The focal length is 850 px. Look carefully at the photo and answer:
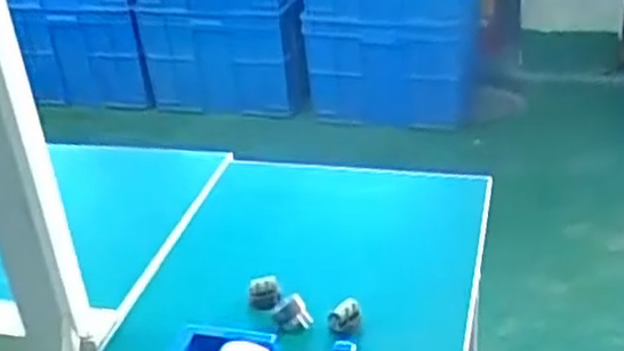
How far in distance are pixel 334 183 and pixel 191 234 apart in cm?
17.0

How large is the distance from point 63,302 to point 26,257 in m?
0.045

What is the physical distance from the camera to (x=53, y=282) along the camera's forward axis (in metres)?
0.691

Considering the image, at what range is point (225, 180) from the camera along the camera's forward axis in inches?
35.70

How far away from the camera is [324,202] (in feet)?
3.073

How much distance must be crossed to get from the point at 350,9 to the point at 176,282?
65.74 inches

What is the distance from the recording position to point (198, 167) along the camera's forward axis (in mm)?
1039

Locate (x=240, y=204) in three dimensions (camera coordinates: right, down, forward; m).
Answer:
(-0.074, 0.030, 0.912)

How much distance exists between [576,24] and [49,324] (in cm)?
208.6

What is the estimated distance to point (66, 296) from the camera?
698 mm

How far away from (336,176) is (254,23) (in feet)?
5.776

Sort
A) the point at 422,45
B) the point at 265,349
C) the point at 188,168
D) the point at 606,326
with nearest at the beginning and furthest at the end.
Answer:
the point at 265,349
the point at 188,168
the point at 606,326
the point at 422,45

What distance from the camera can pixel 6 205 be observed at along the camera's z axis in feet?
2.219

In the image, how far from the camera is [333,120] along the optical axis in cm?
282.6

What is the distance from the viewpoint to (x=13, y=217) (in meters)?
0.678

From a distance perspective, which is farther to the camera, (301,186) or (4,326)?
(301,186)

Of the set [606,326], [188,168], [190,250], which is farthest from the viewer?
[606,326]

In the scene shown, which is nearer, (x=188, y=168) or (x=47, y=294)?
(x=47, y=294)

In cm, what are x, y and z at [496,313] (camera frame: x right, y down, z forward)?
(38.2, 28.6, 173.0)

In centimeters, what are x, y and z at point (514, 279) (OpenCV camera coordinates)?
(44.1, 22.6, 181.9)

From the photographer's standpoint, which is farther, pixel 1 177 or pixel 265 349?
pixel 1 177

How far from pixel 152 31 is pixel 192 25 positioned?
12.8 centimetres

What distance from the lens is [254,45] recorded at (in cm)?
274.8
